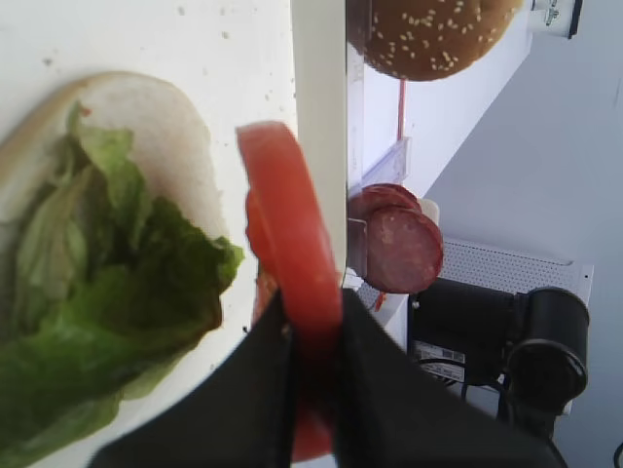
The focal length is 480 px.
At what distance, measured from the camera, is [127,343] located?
108 mm

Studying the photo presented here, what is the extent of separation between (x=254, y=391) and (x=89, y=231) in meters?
0.06

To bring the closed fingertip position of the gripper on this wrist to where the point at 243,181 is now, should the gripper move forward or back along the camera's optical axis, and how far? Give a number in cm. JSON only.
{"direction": "forward", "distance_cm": 8.9}

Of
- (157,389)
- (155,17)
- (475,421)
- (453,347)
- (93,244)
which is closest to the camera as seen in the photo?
(475,421)

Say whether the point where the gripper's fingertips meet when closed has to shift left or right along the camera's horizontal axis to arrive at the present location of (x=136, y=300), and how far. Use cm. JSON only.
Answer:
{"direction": "left", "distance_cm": 4.6}

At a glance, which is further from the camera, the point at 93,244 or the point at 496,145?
the point at 496,145

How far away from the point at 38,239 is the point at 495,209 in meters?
1.89

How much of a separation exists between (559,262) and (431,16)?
175.1 cm

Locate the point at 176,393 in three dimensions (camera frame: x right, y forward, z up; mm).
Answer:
(-55, 194, -74)

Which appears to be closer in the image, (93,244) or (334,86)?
(93,244)

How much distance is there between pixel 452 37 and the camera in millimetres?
223

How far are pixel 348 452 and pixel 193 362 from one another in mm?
131

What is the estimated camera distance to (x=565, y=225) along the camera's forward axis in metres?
1.74

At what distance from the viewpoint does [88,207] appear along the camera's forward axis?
0.367 ft

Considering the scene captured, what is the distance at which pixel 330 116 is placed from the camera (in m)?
0.24

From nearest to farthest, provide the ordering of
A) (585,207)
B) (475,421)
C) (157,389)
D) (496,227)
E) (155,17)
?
(475,421) < (155,17) < (157,389) < (585,207) < (496,227)

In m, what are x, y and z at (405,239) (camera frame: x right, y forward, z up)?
(0.053, 0.271, -0.016)

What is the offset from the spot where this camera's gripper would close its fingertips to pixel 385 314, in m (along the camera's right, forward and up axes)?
(0.065, 0.308, -0.065)

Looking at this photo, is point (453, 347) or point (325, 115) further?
point (453, 347)

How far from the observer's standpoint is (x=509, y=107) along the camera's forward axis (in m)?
1.73

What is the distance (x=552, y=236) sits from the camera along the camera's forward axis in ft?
5.80

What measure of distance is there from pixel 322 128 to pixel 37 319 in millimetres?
172

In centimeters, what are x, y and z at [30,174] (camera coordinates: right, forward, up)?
(-6.4, 10.9, 0.8)

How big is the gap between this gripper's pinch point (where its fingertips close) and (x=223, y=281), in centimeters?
4.6

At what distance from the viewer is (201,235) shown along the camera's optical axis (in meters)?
0.15

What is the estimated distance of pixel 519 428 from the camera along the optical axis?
45.2 centimetres

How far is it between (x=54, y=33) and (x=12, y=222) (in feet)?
0.17
